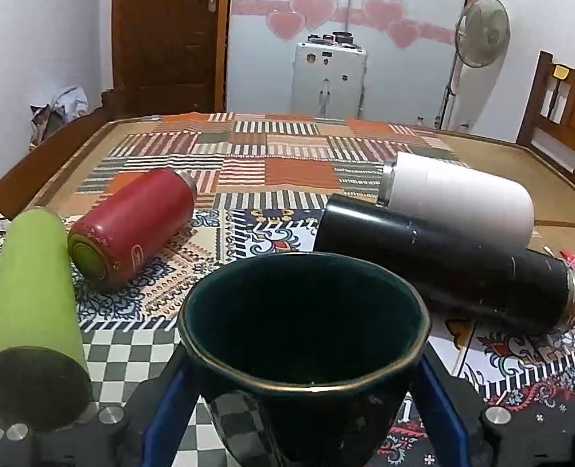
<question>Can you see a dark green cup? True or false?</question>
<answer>True</answer>
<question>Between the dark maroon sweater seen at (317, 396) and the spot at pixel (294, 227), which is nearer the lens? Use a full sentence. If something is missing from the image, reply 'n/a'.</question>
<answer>n/a</answer>
